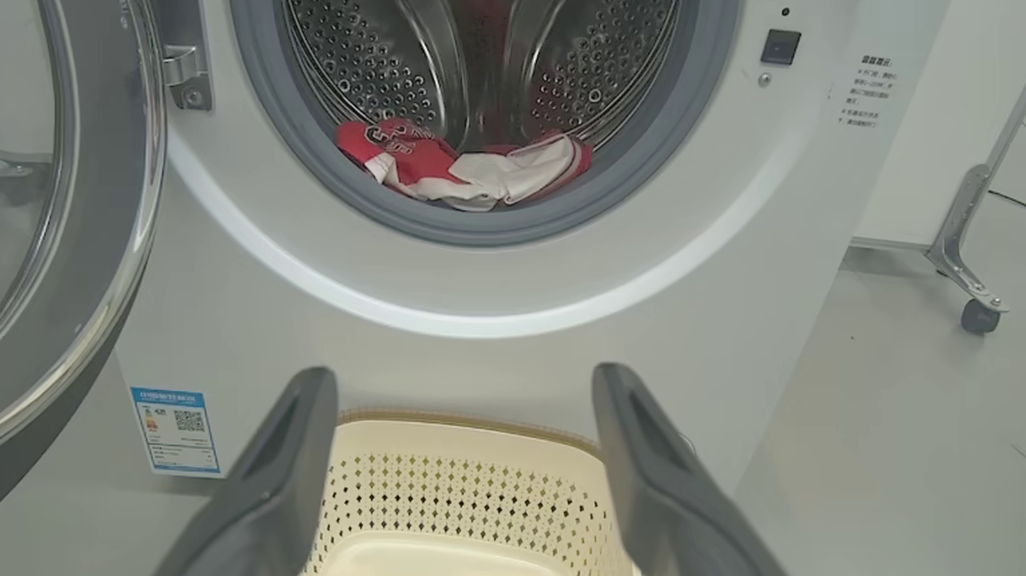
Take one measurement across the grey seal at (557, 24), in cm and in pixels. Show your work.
Actual span ≈ 29.5 cm
Edges: (233, 24), (738, 24)
Apparent span = 738 - 233 = 505 px
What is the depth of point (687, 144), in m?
0.433
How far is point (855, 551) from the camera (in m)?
0.718
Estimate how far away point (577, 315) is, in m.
0.498
